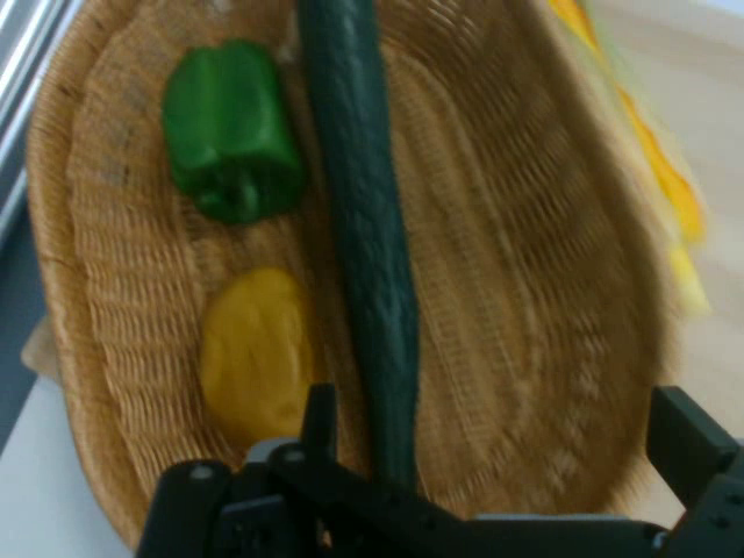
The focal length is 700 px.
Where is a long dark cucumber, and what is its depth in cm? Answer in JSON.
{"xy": [366, 222], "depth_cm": 32.4}
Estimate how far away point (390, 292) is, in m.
0.322
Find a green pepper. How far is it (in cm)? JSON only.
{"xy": [230, 129], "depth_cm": 33.5}
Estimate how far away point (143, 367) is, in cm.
34.4
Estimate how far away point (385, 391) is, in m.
0.324
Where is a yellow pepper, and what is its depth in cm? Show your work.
Pixel: (257, 355)
Edge pixels: (200, 365), (314, 350)
Span in pixels = sqrt((314 - 200)**2 + (365 - 350)**2) = 115 px
Actual span ~ 5.3 cm
Depth = focal length * actual span / span in pixels = 700 * 5.3 / 115 = 32.3 cm
